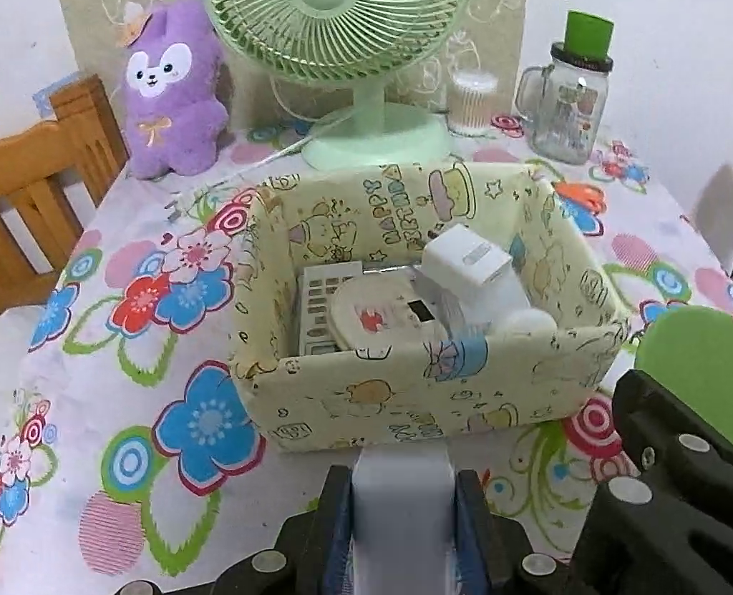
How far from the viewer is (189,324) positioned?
0.334m

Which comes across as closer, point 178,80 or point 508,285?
point 508,285

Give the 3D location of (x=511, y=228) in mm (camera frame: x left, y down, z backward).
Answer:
(-109, -55, -319)

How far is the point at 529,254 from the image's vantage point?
0.296 meters

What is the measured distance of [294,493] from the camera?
0.240m

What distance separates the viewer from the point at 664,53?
478 mm

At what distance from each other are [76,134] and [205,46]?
231 mm

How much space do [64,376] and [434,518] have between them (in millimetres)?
343

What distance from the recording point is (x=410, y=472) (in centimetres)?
10.9

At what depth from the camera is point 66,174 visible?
55.8 cm

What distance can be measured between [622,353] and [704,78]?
57.8 centimetres

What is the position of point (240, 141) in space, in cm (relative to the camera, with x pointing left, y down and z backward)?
(16.7, -21.0, -54.3)

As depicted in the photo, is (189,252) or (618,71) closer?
(189,252)

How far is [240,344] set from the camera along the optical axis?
0.194 meters

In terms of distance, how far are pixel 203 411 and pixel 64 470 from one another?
126 mm

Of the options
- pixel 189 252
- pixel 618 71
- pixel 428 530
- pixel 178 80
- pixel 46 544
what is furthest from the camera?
pixel 618 71

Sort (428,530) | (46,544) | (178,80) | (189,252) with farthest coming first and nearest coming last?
(178,80), (189,252), (46,544), (428,530)

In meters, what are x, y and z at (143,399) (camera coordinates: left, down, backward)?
(0.166, 0.069, -0.289)

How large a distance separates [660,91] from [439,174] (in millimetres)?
536

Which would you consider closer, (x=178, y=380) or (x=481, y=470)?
(x=481, y=470)

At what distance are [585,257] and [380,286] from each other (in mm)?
136

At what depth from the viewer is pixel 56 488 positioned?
24.1 centimetres

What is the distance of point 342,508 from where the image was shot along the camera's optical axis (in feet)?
0.321
